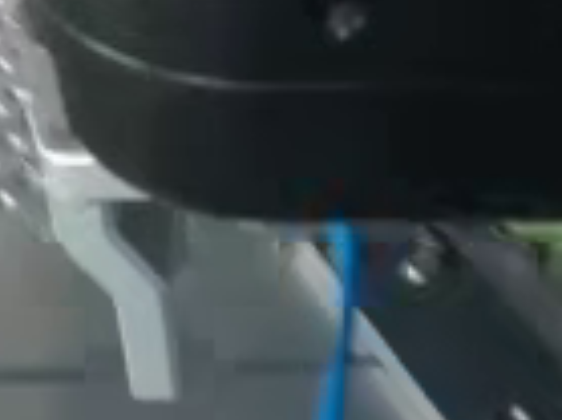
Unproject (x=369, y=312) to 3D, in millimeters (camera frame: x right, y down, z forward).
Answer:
(23, 27, 316)

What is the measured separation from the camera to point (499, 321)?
1.096 ft

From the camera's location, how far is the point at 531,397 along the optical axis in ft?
0.994

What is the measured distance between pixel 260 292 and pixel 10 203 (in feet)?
0.225

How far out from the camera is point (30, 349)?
270 mm

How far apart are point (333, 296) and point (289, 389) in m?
0.043

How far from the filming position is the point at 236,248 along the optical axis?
332 millimetres

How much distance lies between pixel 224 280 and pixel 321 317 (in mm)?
27

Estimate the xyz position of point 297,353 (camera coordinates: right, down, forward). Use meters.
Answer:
(0.004, 0.035, 0.297)

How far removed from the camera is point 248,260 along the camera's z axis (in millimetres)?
329

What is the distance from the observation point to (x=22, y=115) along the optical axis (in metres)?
0.365

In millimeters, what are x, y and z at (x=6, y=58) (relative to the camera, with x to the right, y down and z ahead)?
(-87, -47, 396)

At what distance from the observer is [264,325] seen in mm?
305

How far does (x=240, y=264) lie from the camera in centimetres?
32.6

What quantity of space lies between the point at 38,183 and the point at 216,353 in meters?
0.079

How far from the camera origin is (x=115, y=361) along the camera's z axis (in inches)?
10.82
